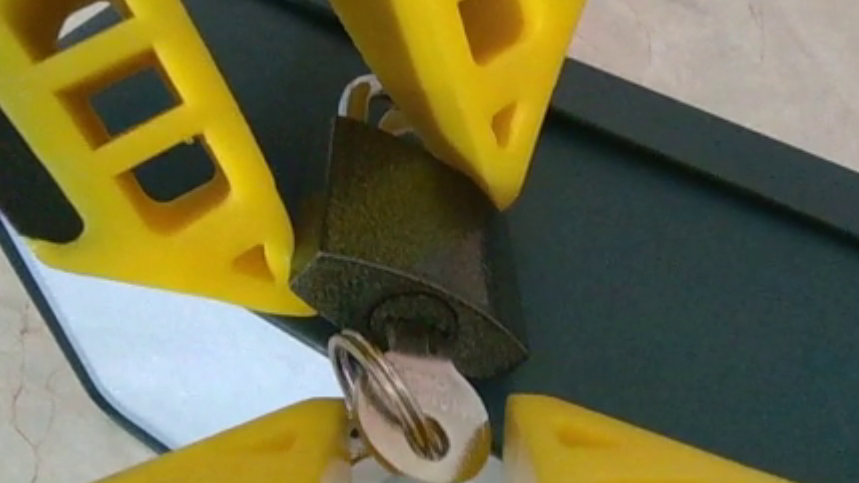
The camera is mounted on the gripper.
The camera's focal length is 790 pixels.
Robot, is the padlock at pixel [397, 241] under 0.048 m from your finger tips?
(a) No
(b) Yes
(b)
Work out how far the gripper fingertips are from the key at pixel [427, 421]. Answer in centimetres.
0.8 cm.
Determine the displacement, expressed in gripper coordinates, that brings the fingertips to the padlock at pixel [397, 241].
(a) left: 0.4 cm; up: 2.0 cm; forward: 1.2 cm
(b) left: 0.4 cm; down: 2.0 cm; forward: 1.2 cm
(a)
